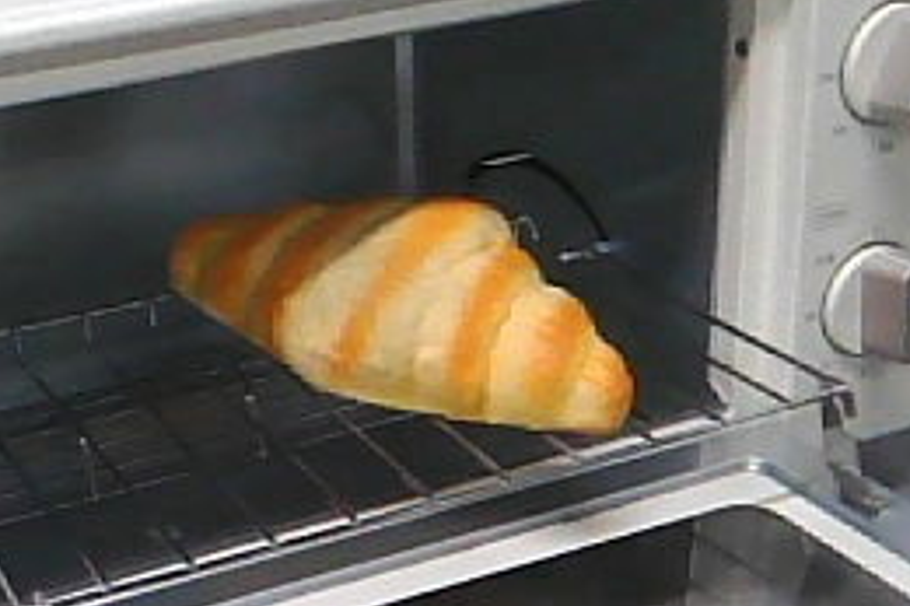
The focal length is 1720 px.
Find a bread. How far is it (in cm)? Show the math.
Position in the image: (393, 303)
Endpoints: (391, 406), (418, 201)
Apparent size = sqrt((418 - 391)^2 + (406 - 201)^2) = 207 px
True size: about 6.0 cm
Distance from the camera = focal length * true size / apparent size = 1720 * 6.0 / 207 = 49.9 cm
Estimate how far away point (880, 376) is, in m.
0.553
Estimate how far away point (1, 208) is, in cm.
65.2
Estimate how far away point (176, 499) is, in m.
0.561
